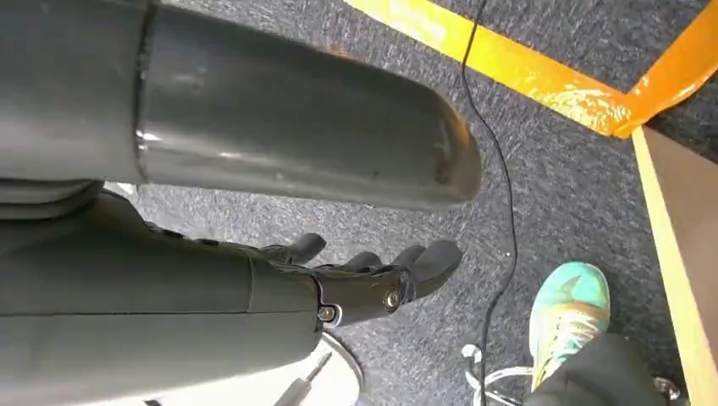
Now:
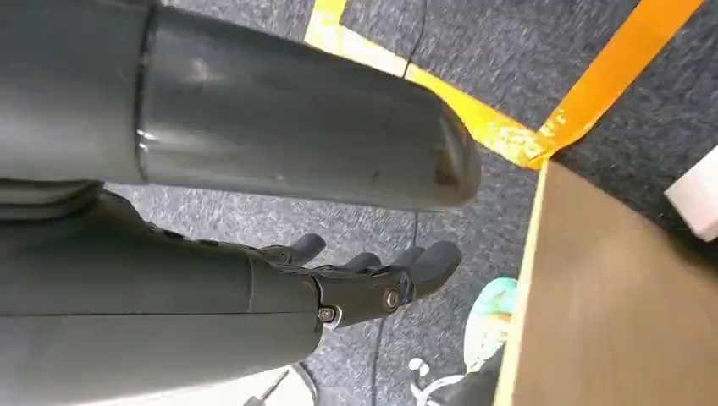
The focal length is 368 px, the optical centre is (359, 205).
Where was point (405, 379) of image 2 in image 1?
[457, 364]
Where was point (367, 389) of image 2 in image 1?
[416, 373]
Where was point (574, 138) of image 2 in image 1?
[679, 98]
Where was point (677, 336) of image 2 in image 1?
out of view
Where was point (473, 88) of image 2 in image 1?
[547, 44]
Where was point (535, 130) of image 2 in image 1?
[625, 91]
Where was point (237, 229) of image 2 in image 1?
[275, 212]
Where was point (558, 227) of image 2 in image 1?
[689, 213]
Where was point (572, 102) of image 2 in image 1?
[680, 53]
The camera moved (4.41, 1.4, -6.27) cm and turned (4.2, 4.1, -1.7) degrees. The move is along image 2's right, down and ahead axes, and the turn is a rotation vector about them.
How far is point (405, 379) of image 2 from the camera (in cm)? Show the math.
In image 1: (457, 364)
Lens distortion: small
Without the rotation = (457, 364) rotated by (-4.2, -4.1, 1.7) degrees = (427, 397)
Disparity in x = 427 - 405 = 22 px
Pixels from centre = 427 - 359 = 68 px
Depth = (focal length * move right - pixels from centre * move ahead) / disparity = (368 * 4.41 - 68 * (-6.27)) / 22 = (1622.88 - (-426.36)) / 22 = 2049.24 / 22 = 93.1 cm
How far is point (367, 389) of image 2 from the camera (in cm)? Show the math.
In image 1: (416, 373)
Lens distortion: small
Without the rotation = (416, 373) rotated by (-4.2, -4.1, 1.7) degrees = (385, 407)
Disparity in x = 385 - 367 = 18 px
Pixels from centre = 385 - 359 = 26 px
Depth = (focal length * move right - pixels from centre * move ahead) / disparity = (368 * 4.41 - 26 * (-6.27)) / 18 = (1622.88 - (-163.02)) / 18 = 1785.9 / 18 = 99.2 cm
